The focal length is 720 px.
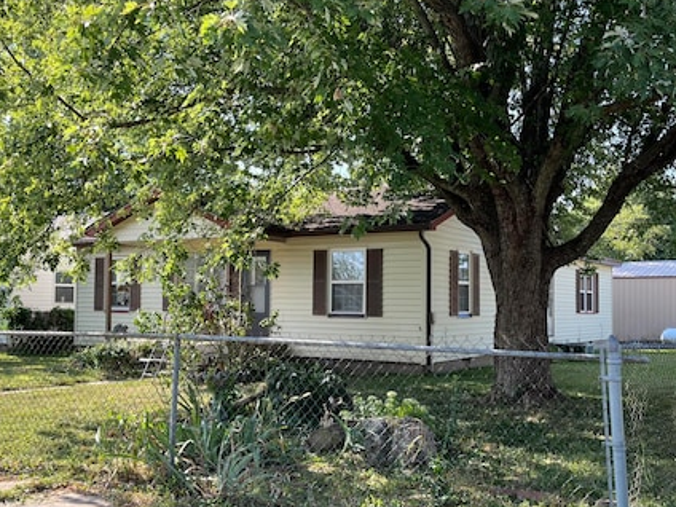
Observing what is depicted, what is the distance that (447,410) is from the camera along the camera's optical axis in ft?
27.6

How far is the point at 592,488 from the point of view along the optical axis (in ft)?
18.9

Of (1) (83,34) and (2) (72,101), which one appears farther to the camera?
(2) (72,101)

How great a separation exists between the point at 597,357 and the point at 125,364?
40.2 ft

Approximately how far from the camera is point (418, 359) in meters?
14.4

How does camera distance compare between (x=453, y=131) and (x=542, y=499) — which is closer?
(x=542, y=499)

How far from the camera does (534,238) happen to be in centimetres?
1031

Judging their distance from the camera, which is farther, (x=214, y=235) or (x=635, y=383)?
(x=214, y=235)

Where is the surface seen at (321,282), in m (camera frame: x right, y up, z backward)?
(-0.36, -0.65, -15.80)

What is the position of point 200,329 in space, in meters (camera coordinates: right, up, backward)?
(-2.17, -1.20, -11.36)

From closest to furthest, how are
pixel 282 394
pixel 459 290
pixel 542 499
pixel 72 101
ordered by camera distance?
1. pixel 542 499
2. pixel 282 394
3. pixel 72 101
4. pixel 459 290

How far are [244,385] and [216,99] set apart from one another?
3299 millimetres

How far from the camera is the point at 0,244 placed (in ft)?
32.0

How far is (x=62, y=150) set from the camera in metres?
8.87

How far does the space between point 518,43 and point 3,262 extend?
7283 millimetres

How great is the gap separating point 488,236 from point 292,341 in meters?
6.42

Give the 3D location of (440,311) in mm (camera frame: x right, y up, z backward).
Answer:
(2137, -1212, -14880)

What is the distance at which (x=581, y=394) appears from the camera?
39.1ft

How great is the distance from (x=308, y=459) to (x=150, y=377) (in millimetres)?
5614

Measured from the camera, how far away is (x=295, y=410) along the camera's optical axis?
24.3 ft

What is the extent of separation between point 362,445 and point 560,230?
12767mm

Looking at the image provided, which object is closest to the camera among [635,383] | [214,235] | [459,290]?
[635,383]

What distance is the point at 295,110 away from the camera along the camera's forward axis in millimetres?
7963
